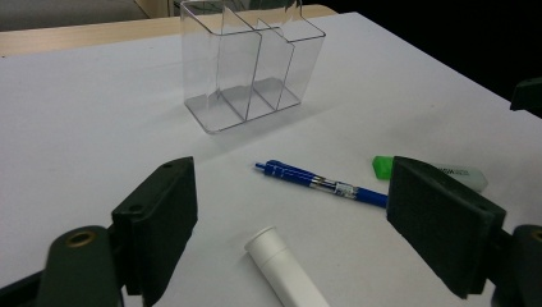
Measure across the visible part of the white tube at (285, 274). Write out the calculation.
Real size ≈ 2.3 cm
Edge pixels: (269, 286), (300, 265)
Size in the image = sqrt((300 - 269)^2 + (286 - 265)^2) = 37 px
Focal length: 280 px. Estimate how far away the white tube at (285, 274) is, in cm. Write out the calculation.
Depth = focal length * real size / size in the image = 280 * 2.3 / 37 = 17.4 cm
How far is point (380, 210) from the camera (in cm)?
24.8
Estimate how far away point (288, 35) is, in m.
0.298
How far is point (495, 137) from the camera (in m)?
0.370
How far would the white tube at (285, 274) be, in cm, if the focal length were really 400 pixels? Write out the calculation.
Depth = focal length * real size / size in the image = 400 * 2.3 / 37 = 24.9 cm
